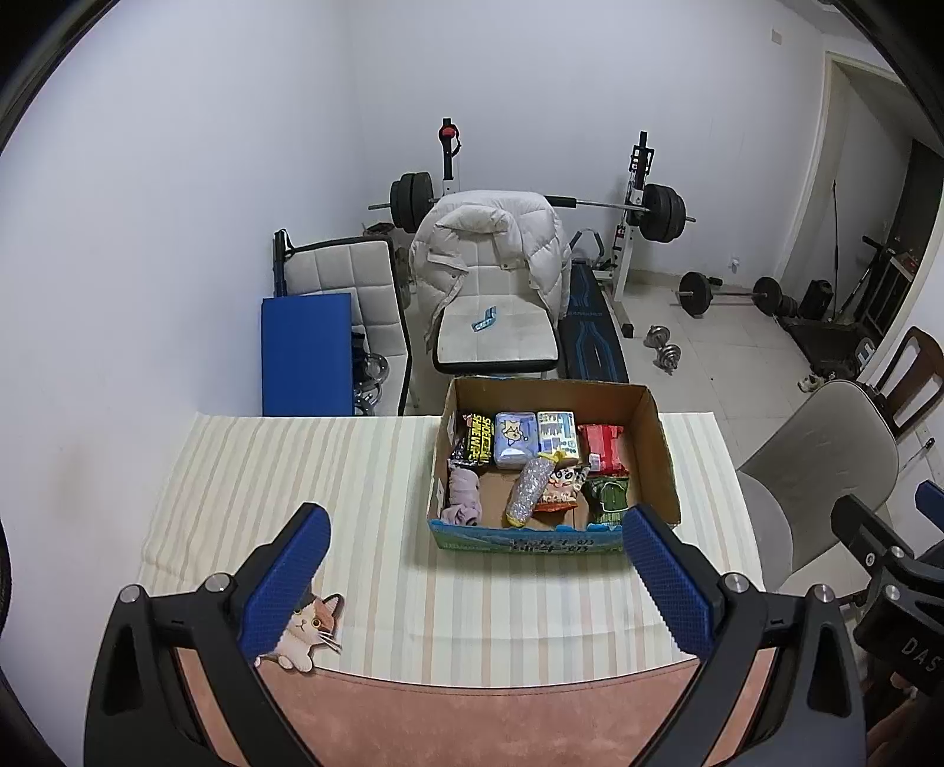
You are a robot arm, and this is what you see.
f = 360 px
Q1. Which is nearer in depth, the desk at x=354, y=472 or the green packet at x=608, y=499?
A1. the green packet

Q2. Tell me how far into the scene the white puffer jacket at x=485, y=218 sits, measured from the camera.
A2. roughly 120.4 cm

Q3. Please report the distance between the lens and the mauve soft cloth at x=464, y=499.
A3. roughly 51.3 cm

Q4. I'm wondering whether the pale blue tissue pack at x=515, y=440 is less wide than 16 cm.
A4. yes

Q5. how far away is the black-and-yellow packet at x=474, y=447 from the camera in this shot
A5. roughly 57.9 cm

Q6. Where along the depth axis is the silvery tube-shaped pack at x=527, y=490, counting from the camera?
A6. roughly 52.3 cm

